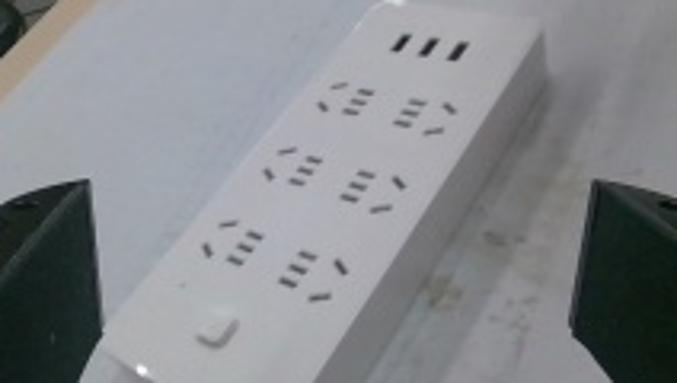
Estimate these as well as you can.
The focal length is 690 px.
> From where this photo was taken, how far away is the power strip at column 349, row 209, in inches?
I'd estimate 10.2 in.
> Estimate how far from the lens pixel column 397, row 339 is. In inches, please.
Maybe 9.8 in.
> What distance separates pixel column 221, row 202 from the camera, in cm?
27.9 cm, roughly.
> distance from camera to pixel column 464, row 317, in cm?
Roughly 25.0 cm.
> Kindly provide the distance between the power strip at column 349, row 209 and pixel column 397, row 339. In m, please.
0.051 m or so.
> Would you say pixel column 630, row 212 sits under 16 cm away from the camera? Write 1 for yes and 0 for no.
1
